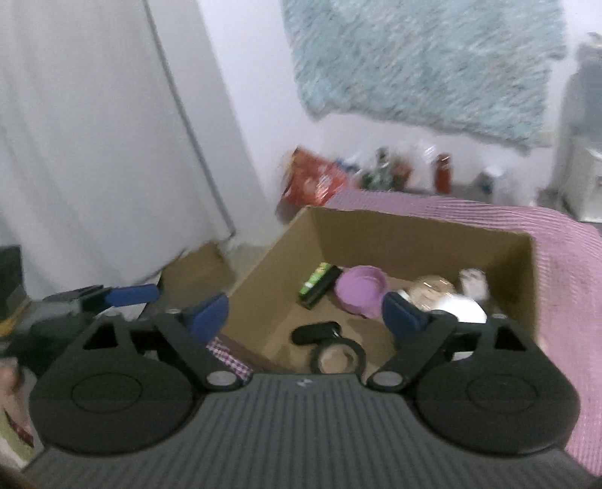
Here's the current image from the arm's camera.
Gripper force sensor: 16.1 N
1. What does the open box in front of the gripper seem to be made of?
It seems to be made of brown cardboard.
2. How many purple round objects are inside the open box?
Just one
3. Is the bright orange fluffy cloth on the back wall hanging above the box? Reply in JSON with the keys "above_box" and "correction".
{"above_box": true, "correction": "The fluffy cloth on the back wall is pale blue, not bright orange."}
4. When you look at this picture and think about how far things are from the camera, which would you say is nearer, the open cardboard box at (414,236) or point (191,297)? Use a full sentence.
Comparing the open cardboard box at (414,236) and point (191,297), the smaller distance from the camera belongs to the open cardboard box at (414,236).
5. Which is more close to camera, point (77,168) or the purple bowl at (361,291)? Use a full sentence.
Comparing how far point (77,168) and the purple bowl at (361,291) are from the camera, the nearer is the purple bowl at (361,291).
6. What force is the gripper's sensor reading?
The gripper's force sensor reads 16.1 N.
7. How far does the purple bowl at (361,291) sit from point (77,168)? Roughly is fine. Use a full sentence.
Between point (77,168) and the purple bowl at (361,291), the distance is 1123 mm.
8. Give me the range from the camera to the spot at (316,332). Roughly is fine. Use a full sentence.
From the viewpoint of this photo, the spot at (316,332) is 392 mm away.
